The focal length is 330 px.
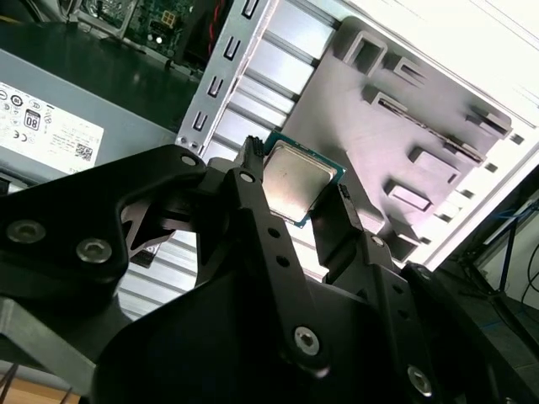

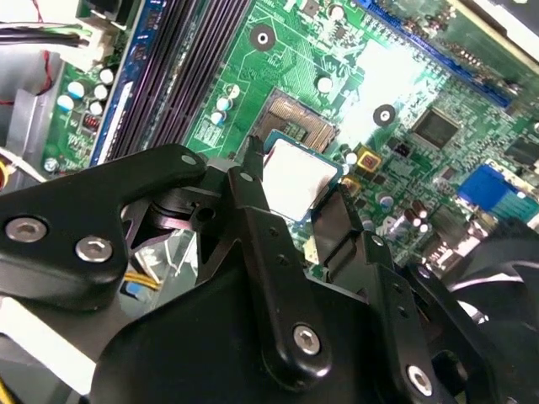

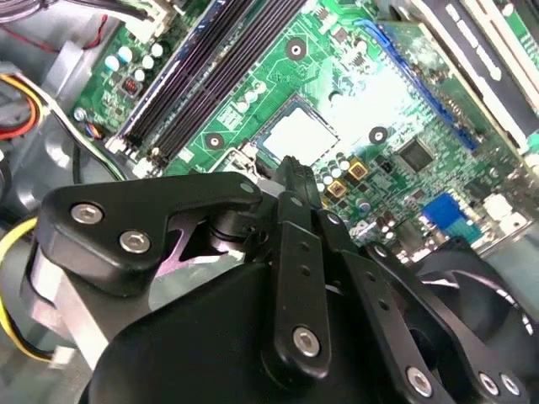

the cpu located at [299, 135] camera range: 21.0 cm
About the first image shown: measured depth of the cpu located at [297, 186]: 14.8 cm
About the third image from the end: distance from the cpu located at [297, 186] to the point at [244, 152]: 2.8 cm
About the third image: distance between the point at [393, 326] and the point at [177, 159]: 18.1 cm
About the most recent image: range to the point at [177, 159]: 22.4 cm
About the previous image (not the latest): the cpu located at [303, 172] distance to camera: 14.8 cm
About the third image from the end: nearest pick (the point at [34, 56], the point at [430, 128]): the point at [34, 56]
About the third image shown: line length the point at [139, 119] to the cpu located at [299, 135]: 9.7 cm
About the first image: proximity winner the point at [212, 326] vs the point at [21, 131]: the point at [212, 326]
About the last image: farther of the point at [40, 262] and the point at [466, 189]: the point at [466, 189]
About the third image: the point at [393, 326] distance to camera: 7.9 cm
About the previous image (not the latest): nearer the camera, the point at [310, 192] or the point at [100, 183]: the point at [100, 183]
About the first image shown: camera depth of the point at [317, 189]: 14.9 cm
